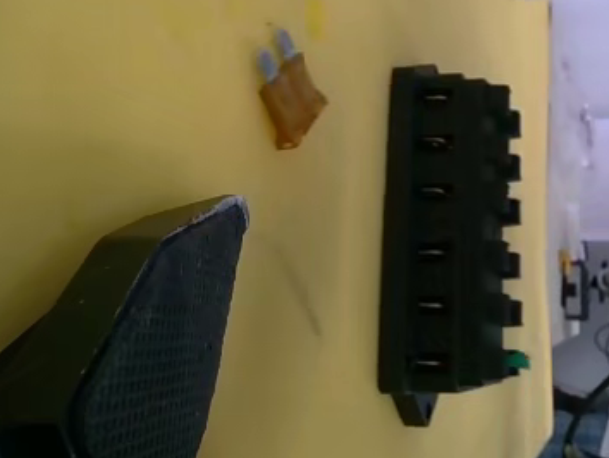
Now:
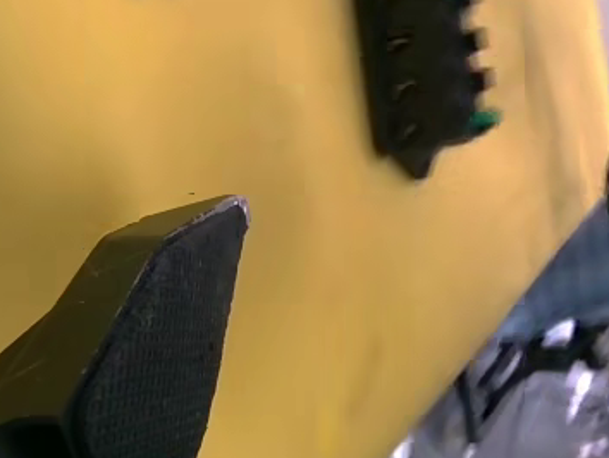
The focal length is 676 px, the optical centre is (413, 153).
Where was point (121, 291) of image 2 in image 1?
on the gripper
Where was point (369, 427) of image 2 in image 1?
out of view
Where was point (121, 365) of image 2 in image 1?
on the gripper
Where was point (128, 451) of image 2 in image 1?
on the gripper
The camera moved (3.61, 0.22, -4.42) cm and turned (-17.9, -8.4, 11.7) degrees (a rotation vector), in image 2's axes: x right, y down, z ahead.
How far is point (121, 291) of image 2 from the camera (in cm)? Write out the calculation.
Match in image 1: it moves with the camera, so can't triangulate
Estimated depth ≈ 6.8 cm
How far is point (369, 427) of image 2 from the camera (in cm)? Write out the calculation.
Match in image 1: out of view, so can't triangulate
Estimated depth ≈ 20.6 cm
